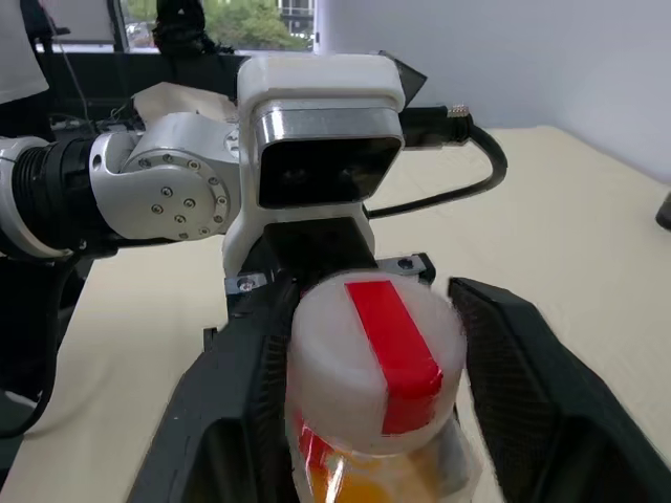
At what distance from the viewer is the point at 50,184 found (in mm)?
200

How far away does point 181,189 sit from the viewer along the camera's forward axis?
0.19 metres

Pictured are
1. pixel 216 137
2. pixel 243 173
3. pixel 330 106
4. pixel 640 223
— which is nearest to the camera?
pixel 330 106

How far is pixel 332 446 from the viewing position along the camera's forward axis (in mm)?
89

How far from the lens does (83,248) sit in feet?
0.73

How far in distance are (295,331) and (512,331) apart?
1.71 inches

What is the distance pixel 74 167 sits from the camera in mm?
200

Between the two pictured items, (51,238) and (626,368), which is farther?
(626,368)

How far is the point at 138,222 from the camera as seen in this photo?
205 mm

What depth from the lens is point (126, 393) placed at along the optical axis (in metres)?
0.28

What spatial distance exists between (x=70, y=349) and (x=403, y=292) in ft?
1.03

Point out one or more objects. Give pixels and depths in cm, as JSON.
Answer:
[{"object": "white-and-red cap", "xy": [371, 362], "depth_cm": 8.1}]

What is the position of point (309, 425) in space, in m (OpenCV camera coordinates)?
(-0.004, 0.038, 0.091)

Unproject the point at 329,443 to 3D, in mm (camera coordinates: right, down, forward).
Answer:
(0, 41, 89)

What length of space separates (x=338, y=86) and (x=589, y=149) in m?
0.74

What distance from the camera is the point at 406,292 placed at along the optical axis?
9.6 cm

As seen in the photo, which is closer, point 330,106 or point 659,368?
point 330,106

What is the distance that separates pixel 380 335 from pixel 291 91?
0.07m
